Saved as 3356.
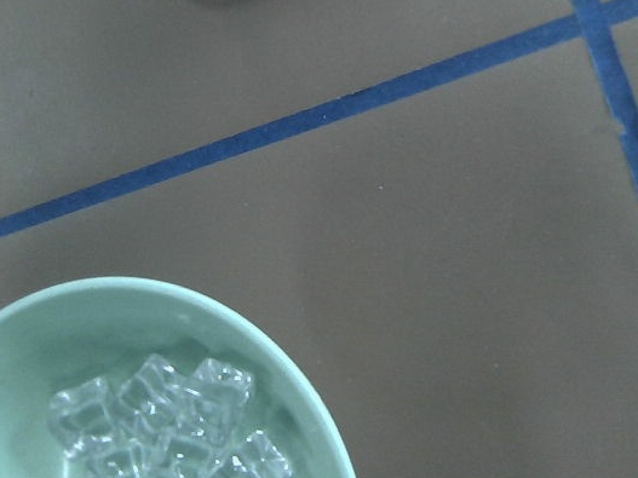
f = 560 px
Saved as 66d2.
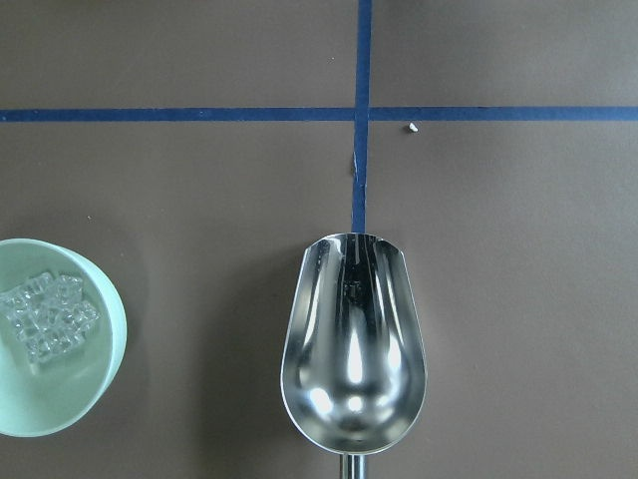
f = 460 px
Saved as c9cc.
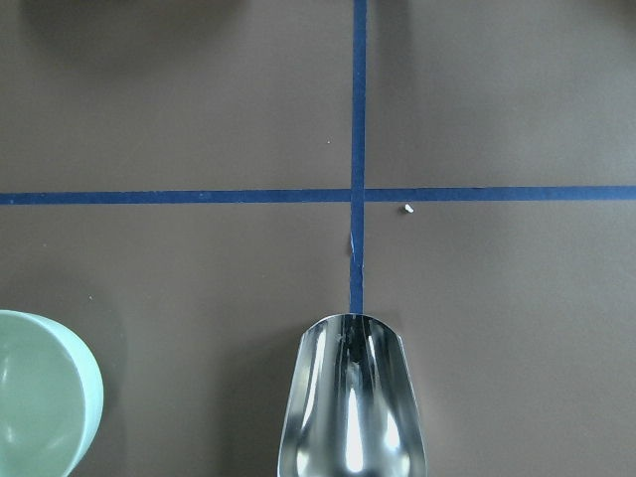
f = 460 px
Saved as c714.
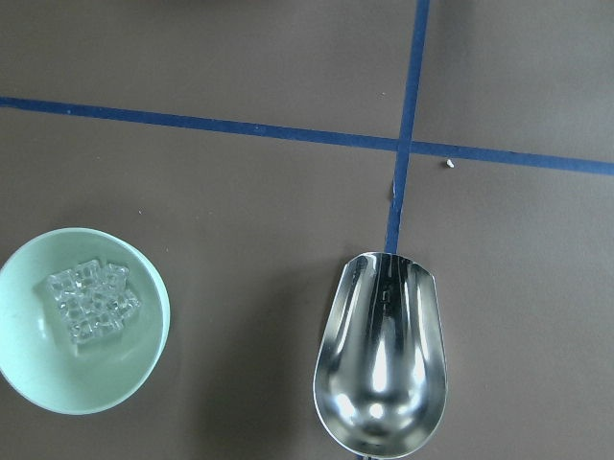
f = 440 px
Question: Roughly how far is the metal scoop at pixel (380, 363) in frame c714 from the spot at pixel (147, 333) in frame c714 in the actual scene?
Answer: Roughly 192 mm in a straight line.

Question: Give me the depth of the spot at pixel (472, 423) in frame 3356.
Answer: The spot at pixel (472, 423) in frame 3356 sits about 231 mm away.

